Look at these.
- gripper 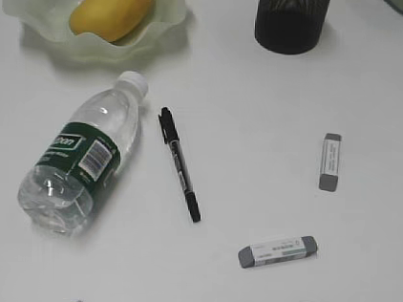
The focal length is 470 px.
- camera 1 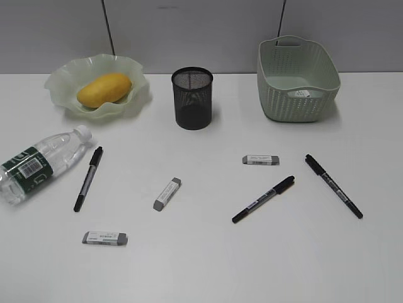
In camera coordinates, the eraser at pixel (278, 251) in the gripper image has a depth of 38.6 centimeters.
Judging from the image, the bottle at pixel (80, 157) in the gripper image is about 17.6 centimeters long.
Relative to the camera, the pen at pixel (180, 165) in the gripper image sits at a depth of 43.9 centimeters.
